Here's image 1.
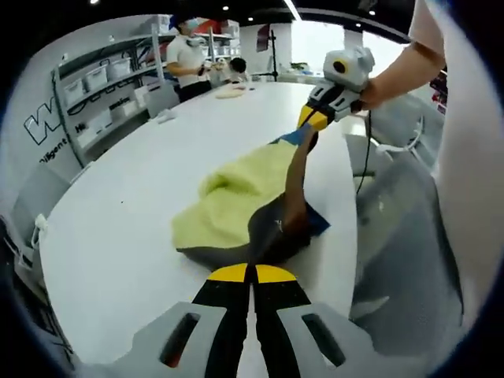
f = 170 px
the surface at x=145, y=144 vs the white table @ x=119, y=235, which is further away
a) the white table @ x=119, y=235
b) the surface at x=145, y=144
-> b) the surface at x=145, y=144
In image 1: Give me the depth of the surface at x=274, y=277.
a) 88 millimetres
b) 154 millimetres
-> a) 88 millimetres
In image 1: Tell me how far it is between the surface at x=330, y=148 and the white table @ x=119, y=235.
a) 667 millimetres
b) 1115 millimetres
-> a) 667 millimetres
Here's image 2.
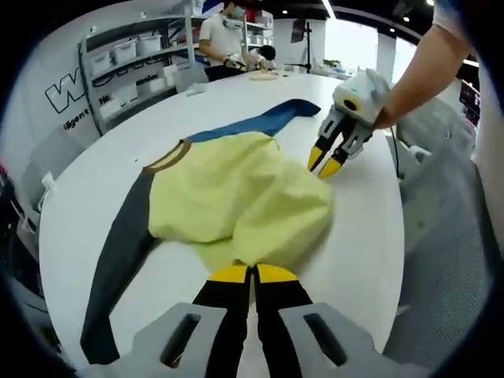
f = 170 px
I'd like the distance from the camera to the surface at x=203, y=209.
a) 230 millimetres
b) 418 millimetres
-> a) 230 millimetres
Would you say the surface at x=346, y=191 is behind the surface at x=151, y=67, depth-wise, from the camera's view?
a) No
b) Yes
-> a) No
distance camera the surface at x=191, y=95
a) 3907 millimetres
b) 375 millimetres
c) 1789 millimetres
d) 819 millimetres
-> d) 819 millimetres
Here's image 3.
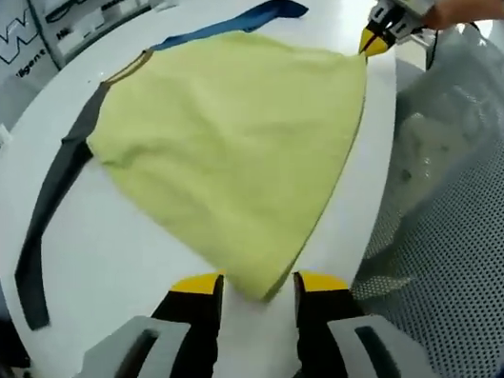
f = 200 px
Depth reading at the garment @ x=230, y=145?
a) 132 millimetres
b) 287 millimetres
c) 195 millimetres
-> c) 195 millimetres
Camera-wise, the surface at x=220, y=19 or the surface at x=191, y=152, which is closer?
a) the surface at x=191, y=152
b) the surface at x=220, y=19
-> a) the surface at x=191, y=152
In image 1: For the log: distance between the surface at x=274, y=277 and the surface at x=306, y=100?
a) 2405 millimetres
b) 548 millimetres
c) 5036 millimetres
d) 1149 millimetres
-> d) 1149 millimetres
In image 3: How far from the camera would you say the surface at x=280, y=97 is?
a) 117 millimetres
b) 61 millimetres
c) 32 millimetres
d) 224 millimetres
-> d) 224 millimetres
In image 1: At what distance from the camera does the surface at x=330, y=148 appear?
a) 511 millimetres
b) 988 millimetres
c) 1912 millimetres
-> a) 511 millimetres
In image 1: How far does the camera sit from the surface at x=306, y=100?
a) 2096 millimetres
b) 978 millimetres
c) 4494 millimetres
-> b) 978 millimetres
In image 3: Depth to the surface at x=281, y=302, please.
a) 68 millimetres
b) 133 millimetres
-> b) 133 millimetres
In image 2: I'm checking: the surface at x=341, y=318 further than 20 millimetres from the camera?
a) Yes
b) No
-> a) Yes
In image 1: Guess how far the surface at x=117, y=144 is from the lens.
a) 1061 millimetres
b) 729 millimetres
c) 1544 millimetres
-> b) 729 millimetres
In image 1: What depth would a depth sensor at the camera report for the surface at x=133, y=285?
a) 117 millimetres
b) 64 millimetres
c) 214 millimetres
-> c) 214 millimetres
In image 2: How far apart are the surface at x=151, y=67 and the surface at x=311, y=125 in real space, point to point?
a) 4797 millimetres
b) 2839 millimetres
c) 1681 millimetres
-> b) 2839 millimetres
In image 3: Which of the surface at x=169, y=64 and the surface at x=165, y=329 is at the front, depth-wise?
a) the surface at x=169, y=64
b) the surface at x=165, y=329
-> b) the surface at x=165, y=329
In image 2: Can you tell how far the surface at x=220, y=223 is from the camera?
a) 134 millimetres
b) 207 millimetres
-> b) 207 millimetres
